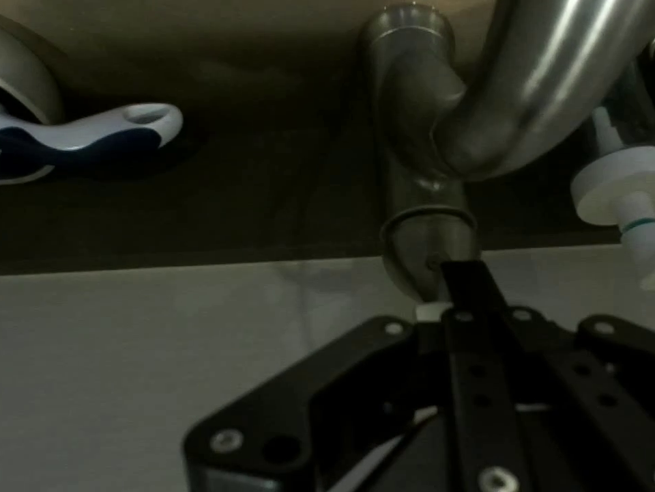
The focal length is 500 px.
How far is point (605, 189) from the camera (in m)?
0.28
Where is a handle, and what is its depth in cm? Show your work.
Position in the image: (129, 130)
Opposite edges: (79, 119), (83, 164)
Size in pixels = sqrt((83 - 79)^2 + (164 - 119)^2) = 45 px
True size ≈ 2.7 cm
Depth = focal length * true size / size in pixels = 500 * 2.7 / 45 = 30.0 cm
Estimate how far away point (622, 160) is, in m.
0.27
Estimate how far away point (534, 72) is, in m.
0.11
